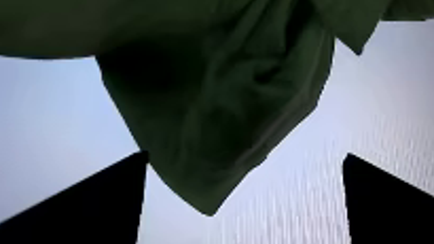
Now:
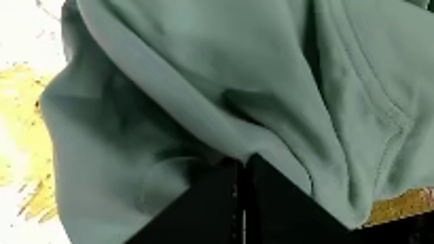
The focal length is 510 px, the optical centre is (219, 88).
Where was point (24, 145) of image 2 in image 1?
out of view
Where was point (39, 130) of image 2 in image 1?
out of view
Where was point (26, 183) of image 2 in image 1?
out of view
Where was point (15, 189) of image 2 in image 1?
out of view
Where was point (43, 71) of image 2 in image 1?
out of view
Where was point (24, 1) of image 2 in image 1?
out of view
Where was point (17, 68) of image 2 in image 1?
out of view
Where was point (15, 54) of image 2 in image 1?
out of view
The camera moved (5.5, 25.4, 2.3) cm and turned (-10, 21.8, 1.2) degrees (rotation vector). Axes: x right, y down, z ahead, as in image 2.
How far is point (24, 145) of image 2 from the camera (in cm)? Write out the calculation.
Same point in image 1: out of view, so can't triangulate
Estimated depth ≈ 24.3 cm
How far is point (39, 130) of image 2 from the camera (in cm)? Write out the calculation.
Same point in image 1: out of view, so can't triangulate
Estimated depth ≈ 24.5 cm
